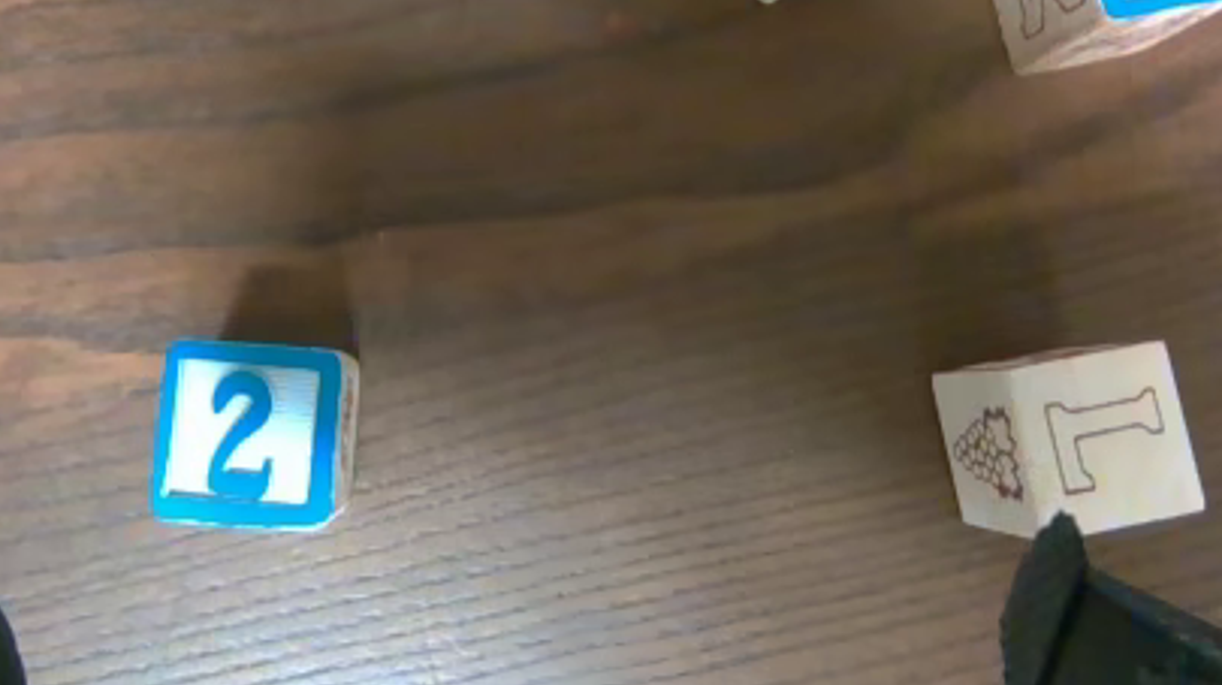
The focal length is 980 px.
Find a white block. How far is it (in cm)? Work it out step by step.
Position in the image: (1063, 423)
Edges: (1052, 355), (1084, 533)
Apparent span = sqrt((1084 - 1052)**2 + (533 - 355)**2) = 181 px
Actual span ~ 3.1 cm
Distance from the camera = focal length * actual span / apparent span = 980 * 3.1 / 181 = 16.8 cm
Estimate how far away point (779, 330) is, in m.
0.20
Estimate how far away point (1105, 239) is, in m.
0.20
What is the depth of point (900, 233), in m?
0.20
